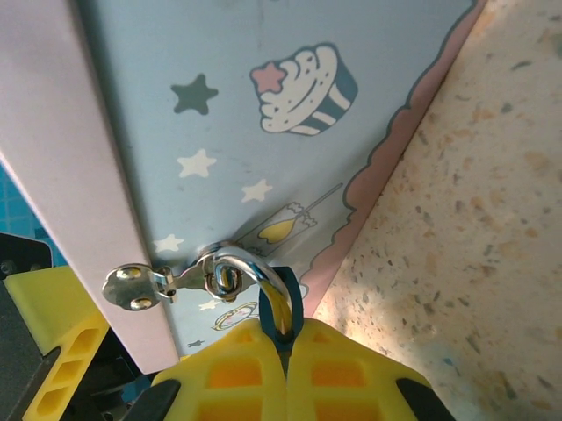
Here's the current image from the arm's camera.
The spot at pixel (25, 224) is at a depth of 0.624 metres.
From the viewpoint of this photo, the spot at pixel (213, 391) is 0.060 metres away.
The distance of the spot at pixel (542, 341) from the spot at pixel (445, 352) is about 0.025 metres.
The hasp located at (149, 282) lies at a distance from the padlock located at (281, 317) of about 0.033 metres.
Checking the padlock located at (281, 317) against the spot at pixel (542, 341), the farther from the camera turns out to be the padlock located at (281, 317).
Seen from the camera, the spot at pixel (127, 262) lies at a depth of 0.078 metres.
